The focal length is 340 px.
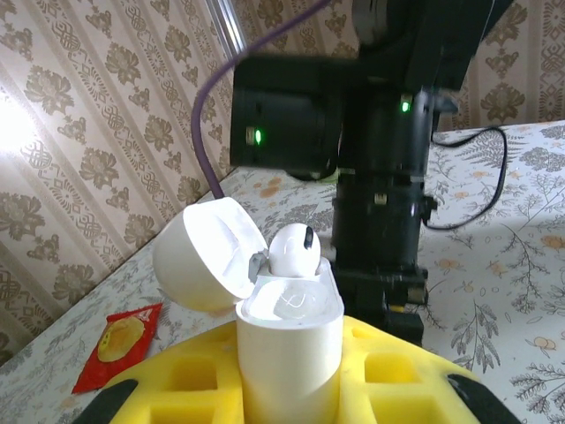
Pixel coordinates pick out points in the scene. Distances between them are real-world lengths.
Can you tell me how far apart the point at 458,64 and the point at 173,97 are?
64.5 cm

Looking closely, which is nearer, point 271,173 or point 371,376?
point 371,376

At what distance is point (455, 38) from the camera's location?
0.527 feet

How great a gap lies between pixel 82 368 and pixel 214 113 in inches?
22.71

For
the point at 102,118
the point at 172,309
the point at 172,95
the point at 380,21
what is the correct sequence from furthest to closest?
the point at 172,95, the point at 102,118, the point at 172,309, the point at 380,21

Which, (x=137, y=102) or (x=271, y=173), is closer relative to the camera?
(x=137, y=102)

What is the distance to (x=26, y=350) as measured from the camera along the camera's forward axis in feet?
1.580

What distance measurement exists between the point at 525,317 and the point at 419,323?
0.548 feet

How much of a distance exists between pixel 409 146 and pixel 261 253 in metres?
0.139

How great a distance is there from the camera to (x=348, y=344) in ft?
0.235

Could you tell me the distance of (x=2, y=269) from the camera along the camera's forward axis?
1.582 ft

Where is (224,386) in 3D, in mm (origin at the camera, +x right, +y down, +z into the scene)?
(-11, 31, 60)

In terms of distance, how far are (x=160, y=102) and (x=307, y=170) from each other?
1.896 feet

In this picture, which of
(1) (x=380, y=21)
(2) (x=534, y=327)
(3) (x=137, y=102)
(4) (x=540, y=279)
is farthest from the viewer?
(3) (x=137, y=102)

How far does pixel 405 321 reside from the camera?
0.192 meters

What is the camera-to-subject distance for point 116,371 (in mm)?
377

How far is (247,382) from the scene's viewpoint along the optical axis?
0.063 meters

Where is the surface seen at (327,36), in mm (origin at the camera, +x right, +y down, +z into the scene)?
(86, -364, 709)

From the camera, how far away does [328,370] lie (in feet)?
0.204

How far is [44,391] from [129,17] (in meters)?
0.610

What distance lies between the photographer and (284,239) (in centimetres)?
9.8

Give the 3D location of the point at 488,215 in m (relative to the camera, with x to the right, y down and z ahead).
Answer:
(0.246, 0.003, 0.414)

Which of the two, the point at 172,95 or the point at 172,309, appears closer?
the point at 172,309
